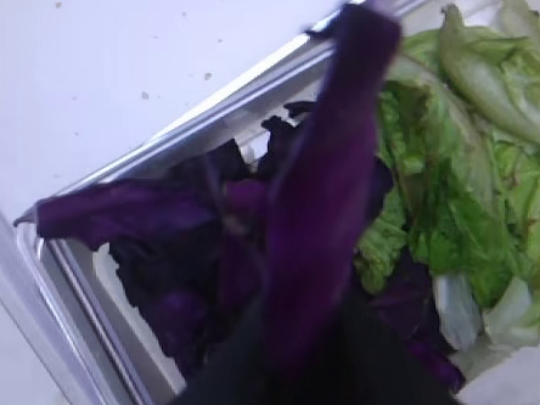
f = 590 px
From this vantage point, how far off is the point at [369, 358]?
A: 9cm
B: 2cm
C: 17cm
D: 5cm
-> A
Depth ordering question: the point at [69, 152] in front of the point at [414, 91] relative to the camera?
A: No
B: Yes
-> A
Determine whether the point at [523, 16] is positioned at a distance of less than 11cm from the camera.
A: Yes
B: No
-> B
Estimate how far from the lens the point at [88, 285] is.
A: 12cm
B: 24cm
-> B
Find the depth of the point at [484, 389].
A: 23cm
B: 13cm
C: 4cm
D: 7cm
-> A
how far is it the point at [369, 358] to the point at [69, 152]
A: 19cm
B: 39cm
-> A
